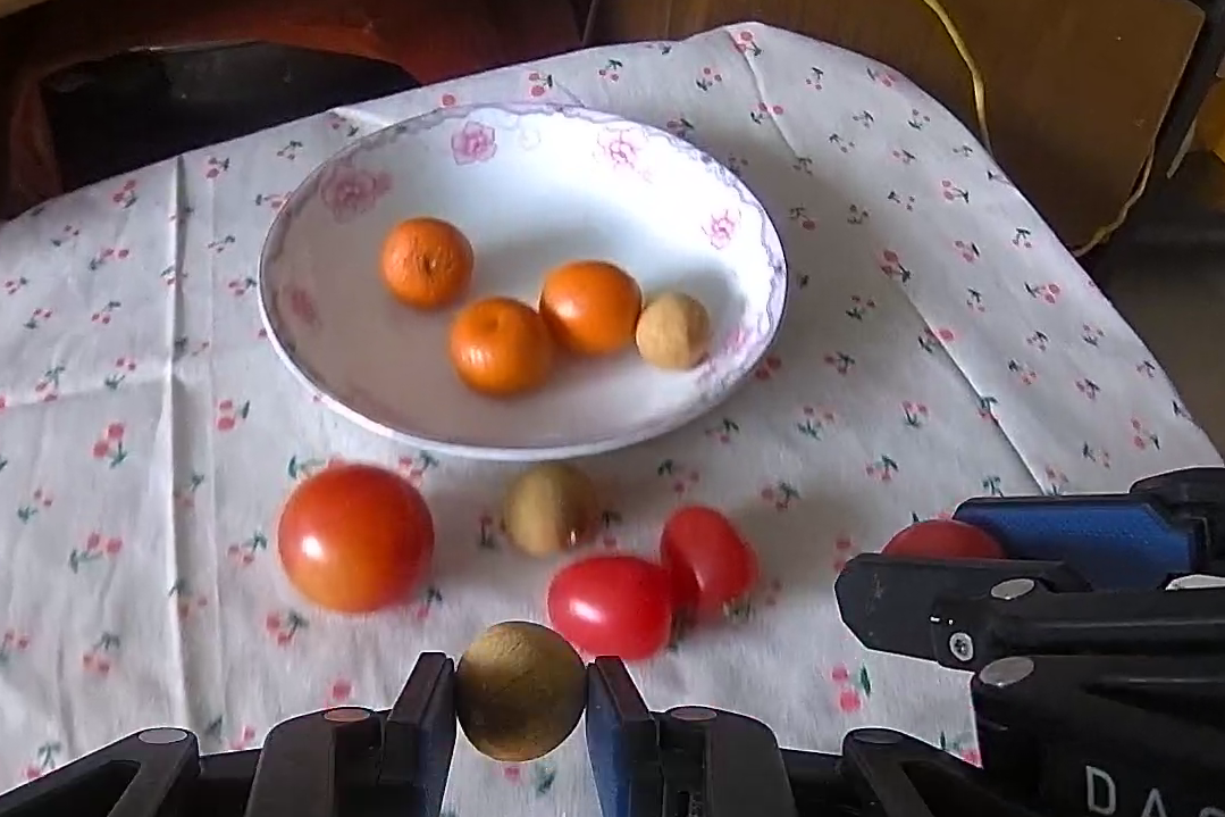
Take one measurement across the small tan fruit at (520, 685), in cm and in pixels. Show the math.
True span ≈ 2.5 cm
Opposite edges: (520, 622), (520, 761)
Span in pixels = 761 - 622 = 139 px
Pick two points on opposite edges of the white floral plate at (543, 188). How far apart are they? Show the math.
True span ≈ 18.1 cm
Opposite edges: (260, 287), (786, 277)
Span in pixels = sqrt((786 - 260)^2 + (287 - 277)^2) = 526 px
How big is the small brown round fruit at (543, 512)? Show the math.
True span ≈ 2.9 cm
Opposite edges: (504, 530), (595, 489)
Span in pixels = sqrt((595 - 504)^2 + (530 - 489)^2) = 100 px
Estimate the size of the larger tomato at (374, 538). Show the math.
True span ≈ 4.2 cm
Opposite edges: (277, 538), (433, 538)
Span in pixels = 433 - 277 = 156 px
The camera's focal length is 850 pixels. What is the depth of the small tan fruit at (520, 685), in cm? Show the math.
Distance = focal length * true span / span in pixels = 850 * 2.5 / 139 = 15.3 cm
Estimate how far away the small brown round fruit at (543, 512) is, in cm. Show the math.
Distance = focal length * true span / span in pixels = 850 * 2.9 / 100 = 24.6 cm
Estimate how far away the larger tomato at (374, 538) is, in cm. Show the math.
Distance = focal length * true span / span in pixels = 850 * 4.2 / 156 = 22.9 cm
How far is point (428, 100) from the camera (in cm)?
38.1
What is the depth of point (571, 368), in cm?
28.6
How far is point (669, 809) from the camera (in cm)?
10.7
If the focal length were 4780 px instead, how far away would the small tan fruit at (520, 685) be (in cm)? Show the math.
Distance = focal length * true span / span in pixels = 4780 * 2.5 / 139 = 86.0 cm
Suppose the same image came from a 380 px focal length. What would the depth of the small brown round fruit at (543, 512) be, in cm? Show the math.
Distance = focal length * true span / span in pixels = 380 * 2.9 / 100 = 11.0 cm
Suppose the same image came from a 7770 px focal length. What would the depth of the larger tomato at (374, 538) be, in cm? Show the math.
Distance = focal length * true span / span in pixels = 7770 * 4.2 / 156 = 209.2 cm
